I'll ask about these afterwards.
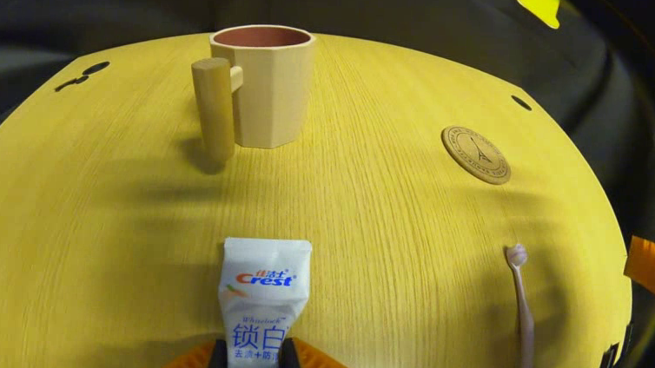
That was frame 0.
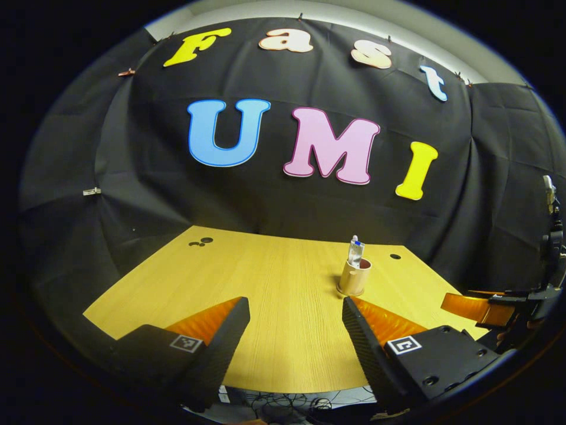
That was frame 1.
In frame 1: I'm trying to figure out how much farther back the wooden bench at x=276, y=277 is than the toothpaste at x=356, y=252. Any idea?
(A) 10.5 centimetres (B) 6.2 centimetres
(A) 10.5 centimetres
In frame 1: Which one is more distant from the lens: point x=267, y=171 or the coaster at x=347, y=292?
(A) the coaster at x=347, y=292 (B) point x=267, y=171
(B) point x=267, y=171
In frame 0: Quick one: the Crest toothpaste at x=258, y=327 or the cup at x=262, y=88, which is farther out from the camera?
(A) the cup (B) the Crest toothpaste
(A) the cup
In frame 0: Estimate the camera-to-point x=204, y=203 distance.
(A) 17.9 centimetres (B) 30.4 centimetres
(A) 17.9 centimetres
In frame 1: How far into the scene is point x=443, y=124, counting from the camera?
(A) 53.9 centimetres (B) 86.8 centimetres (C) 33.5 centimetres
(A) 53.9 centimetres
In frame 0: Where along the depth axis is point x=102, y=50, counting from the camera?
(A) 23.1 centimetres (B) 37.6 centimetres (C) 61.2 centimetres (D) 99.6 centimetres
(B) 37.6 centimetres
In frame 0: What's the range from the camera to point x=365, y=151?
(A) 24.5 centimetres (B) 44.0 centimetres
(A) 24.5 centimetres
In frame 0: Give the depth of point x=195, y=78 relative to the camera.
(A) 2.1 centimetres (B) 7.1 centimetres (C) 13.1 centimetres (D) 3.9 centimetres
(C) 13.1 centimetres
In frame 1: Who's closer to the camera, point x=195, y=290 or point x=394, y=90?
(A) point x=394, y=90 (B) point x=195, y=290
(B) point x=195, y=290
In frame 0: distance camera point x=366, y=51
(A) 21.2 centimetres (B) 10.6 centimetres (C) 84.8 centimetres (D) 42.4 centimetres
(D) 42.4 centimetres
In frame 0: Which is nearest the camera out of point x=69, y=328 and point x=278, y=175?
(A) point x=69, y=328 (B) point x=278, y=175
(A) point x=69, y=328
